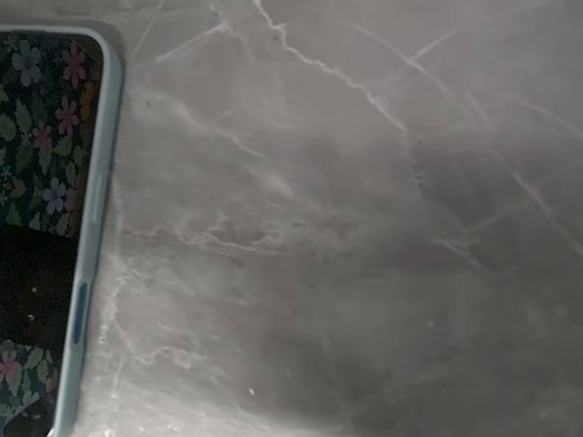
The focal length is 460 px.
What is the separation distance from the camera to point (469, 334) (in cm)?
14.9

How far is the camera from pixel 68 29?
6.66 inches

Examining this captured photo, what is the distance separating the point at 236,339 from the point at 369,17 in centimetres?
11.1

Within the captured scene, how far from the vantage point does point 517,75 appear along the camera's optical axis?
15.8 cm

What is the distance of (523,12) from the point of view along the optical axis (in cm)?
16.1

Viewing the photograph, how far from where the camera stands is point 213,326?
0.157 meters

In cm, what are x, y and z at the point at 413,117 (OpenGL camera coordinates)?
(3.7, 2.9, -16.0)

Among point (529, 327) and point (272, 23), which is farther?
point (272, 23)

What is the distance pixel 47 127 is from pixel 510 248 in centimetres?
16.4

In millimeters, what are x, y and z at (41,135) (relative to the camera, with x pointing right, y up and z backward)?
(-96, 30, -165)

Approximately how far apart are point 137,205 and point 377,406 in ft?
0.349

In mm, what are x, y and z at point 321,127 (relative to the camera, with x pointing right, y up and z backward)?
(9, 28, -162)

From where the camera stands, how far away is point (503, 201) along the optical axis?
15.4 centimetres

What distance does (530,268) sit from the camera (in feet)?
0.493

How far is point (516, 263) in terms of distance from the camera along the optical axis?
5.94 inches

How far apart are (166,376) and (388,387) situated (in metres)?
0.076

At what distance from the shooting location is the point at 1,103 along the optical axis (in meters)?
0.169

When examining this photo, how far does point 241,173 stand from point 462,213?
0.236 ft

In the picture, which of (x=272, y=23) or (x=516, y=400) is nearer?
(x=516, y=400)

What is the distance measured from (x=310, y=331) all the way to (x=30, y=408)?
10.7 cm
